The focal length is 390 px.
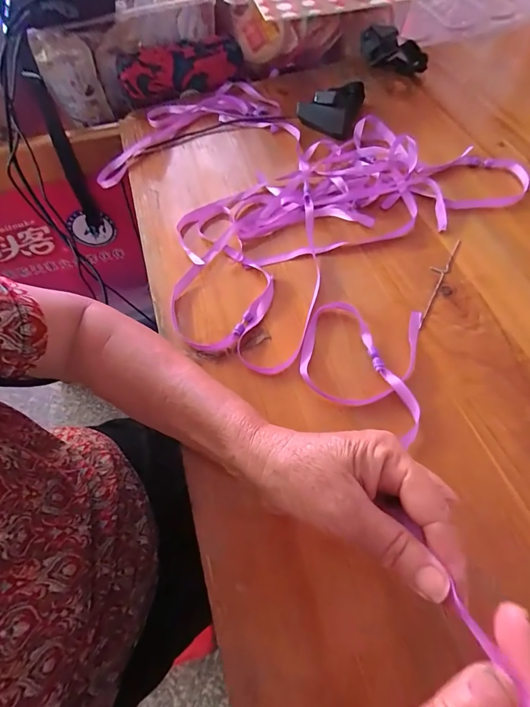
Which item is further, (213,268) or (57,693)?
(213,268)

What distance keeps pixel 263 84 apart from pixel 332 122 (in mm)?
175

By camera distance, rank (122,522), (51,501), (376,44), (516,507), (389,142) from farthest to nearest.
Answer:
1. (376,44)
2. (389,142)
3. (122,522)
4. (51,501)
5. (516,507)

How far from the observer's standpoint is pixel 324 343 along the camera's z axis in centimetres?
35.5

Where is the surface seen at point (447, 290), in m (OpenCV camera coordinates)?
(0.176, -0.061, 0.372)

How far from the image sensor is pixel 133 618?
366 millimetres

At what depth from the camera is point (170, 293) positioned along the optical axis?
0.400 metres

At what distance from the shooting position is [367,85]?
1.886ft

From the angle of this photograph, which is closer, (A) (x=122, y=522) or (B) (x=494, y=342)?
(B) (x=494, y=342)

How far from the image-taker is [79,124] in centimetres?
63.7

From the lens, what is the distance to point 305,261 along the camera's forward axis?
40.2 cm

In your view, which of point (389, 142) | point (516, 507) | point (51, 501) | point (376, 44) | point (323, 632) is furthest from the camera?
point (376, 44)

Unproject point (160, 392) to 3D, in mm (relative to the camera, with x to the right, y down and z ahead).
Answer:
(-75, 28, 276)

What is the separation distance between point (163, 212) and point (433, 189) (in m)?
0.315

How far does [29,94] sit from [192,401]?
0.581m

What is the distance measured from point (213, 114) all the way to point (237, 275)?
298 millimetres

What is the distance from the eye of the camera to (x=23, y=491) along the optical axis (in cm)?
28.9

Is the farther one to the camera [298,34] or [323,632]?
[298,34]

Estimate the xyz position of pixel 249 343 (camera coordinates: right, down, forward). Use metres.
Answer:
(-0.015, -0.010, 0.359)

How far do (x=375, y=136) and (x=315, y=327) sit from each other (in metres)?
0.319

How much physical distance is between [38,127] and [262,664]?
2.395ft

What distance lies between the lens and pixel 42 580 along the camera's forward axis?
286mm

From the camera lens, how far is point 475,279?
37.5cm
